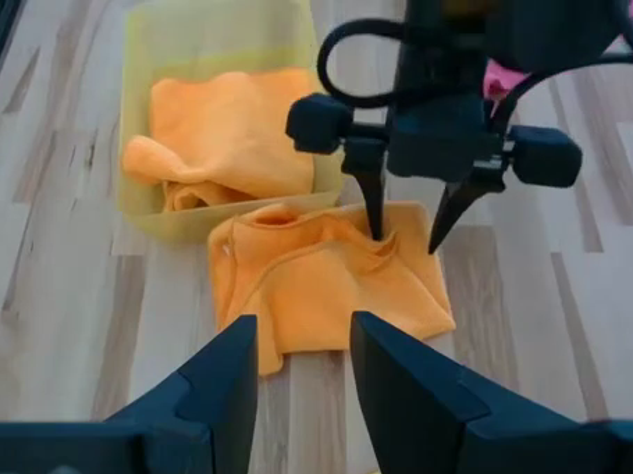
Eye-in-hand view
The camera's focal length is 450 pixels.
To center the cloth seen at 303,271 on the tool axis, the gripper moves 2.2 centimeters right and 7.4 centimeters down.
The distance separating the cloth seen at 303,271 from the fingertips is 23.5 centimeters.
